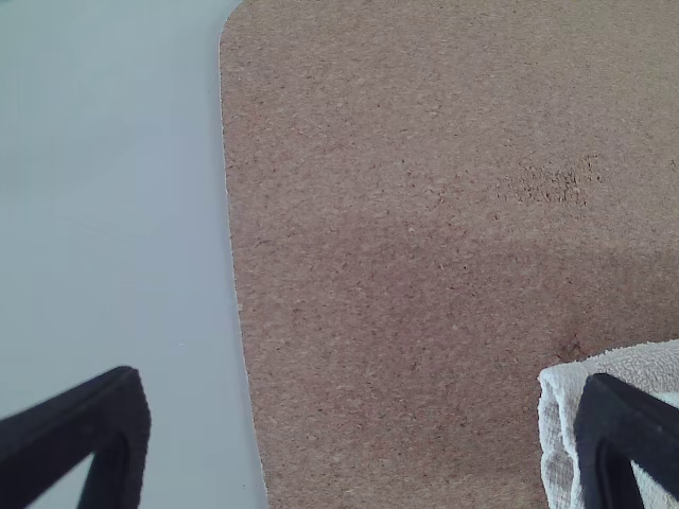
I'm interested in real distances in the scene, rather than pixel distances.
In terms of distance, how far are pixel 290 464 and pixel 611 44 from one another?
0.233 metres

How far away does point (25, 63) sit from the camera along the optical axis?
227 millimetres

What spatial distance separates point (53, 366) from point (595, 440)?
198 mm

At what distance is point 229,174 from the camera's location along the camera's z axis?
21.6 cm

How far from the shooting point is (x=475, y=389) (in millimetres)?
203

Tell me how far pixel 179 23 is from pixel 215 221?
0.323ft

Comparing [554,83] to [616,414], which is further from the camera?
[554,83]

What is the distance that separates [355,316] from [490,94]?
106mm

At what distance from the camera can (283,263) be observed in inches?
8.27

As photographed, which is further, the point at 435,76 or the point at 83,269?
the point at 435,76

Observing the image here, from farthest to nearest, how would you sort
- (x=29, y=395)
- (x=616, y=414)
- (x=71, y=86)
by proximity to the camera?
(x=71, y=86)
(x=29, y=395)
(x=616, y=414)

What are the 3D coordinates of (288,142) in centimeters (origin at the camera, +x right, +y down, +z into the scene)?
(-3.0, -4.7, 22.0)

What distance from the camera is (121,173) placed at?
21.6cm

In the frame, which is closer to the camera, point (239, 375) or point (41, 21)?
point (239, 375)

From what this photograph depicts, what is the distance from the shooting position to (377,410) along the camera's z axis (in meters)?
0.200

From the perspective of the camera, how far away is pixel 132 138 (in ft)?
0.720

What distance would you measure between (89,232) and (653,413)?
20.9cm

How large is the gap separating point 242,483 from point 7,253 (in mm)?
138

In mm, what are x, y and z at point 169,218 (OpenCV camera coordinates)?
(-75, -18, 213)

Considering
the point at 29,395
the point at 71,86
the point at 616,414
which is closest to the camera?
the point at 616,414

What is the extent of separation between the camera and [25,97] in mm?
223

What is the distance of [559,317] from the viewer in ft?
0.687

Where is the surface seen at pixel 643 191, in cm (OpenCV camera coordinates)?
(11.9, -3.1, 22.3)
